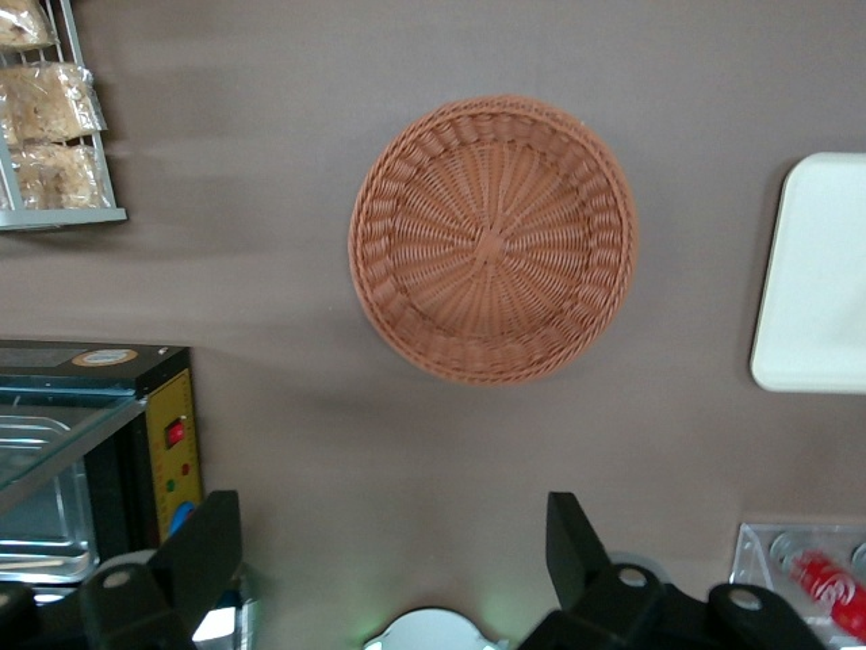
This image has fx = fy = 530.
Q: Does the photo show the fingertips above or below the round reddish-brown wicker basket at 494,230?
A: Below.
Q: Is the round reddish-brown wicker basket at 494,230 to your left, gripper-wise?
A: nope
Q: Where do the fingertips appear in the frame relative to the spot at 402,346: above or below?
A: Below.
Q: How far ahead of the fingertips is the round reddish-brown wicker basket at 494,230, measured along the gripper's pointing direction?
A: Roughly 16.9 inches.
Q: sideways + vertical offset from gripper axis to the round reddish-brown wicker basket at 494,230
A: Right: 3.1 inches / up: 3.7 inches.
